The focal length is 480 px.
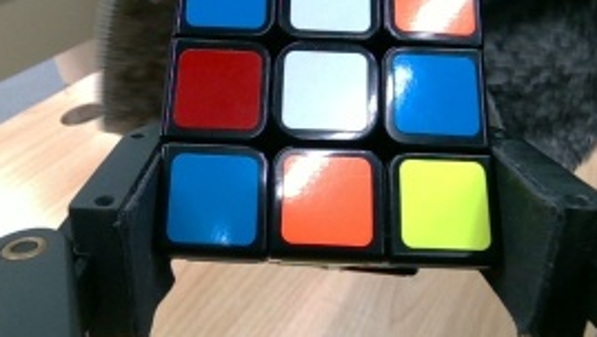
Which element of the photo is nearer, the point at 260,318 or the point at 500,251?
the point at 500,251

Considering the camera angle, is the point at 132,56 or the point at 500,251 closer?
the point at 500,251

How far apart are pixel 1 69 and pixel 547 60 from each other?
1.76 metres

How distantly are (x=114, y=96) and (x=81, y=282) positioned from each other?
92mm

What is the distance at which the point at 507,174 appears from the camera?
0.09 metres

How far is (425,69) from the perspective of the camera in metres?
0.09

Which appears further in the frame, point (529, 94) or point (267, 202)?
point (529, 94)

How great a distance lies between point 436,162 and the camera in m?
0.09

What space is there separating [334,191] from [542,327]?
3.9 centimetres

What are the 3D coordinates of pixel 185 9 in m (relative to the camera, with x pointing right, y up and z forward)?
(-0.023, 0.032, 0.094)

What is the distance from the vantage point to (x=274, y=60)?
0.313 ft

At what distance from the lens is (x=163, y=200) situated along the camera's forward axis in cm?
8.7

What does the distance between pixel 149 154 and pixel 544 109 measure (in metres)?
0.11

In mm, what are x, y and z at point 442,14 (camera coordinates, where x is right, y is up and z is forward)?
(29, 31, 97)

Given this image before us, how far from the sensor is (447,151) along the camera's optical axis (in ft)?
0.30

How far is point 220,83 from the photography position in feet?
0.30

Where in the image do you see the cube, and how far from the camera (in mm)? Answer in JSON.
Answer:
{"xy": [329, 103], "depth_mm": 93}

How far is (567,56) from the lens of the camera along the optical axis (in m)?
0.14
